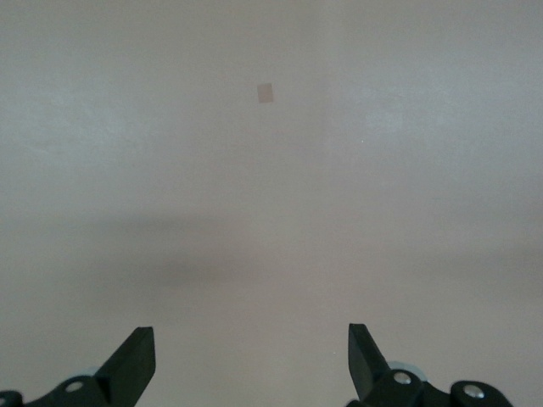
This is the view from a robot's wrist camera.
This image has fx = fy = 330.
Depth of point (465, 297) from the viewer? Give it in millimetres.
About 580 mm.
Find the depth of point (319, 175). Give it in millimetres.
About 550 mm.
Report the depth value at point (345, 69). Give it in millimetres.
About 521 mm.
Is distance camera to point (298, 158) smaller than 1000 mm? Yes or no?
Yes.
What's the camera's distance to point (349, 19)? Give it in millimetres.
About 509 mm.
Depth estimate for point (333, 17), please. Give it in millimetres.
About 509 mm.
